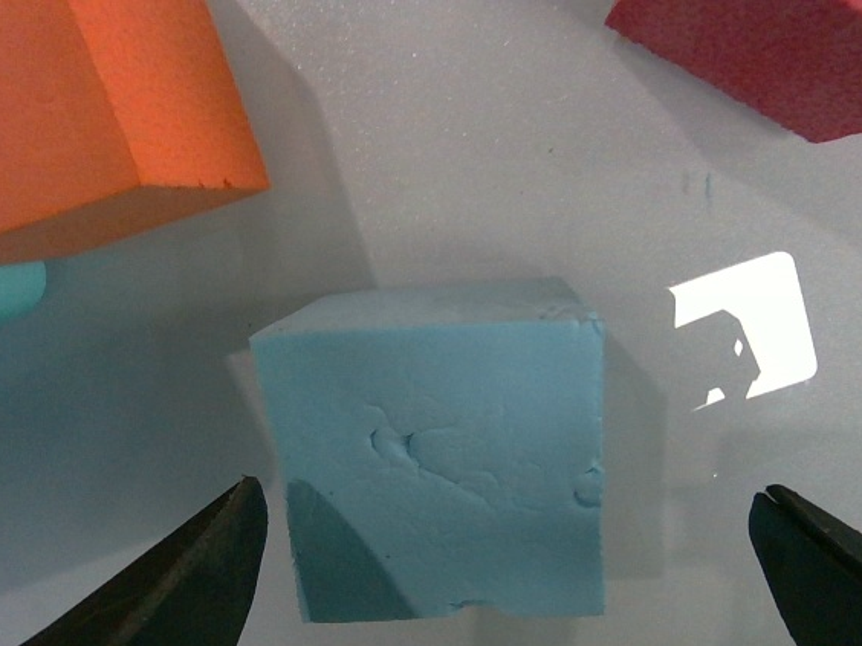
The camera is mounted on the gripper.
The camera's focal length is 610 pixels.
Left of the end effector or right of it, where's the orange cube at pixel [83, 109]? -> left
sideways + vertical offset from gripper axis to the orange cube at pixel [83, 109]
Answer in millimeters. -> left by 71mm; up by 57mm
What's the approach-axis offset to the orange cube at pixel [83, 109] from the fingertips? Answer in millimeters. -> 34mm
